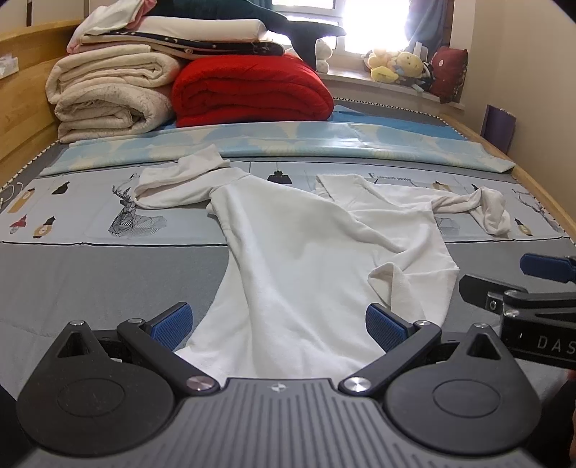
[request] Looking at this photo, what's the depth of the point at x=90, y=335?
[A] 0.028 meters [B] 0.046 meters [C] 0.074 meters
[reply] [C]
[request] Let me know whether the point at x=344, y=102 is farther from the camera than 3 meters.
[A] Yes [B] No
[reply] [B]
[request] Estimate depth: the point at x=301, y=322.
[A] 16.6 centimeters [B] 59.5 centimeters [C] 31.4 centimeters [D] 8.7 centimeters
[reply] [C]
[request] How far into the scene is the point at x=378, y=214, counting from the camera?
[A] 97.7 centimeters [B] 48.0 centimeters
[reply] [B]
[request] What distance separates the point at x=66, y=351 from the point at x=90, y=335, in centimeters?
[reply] 1.2 centimeters.
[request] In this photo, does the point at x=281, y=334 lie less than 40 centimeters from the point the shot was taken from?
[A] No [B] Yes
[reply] [B]
